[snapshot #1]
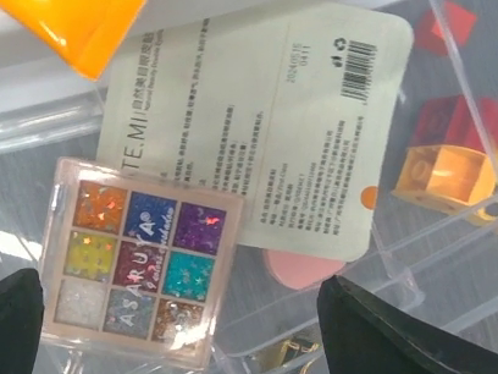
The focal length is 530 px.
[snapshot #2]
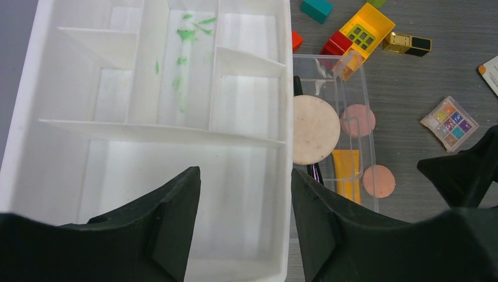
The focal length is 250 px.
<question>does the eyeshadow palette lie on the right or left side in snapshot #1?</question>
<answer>left</answer>
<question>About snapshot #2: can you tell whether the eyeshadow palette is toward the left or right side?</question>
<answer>right</answer>
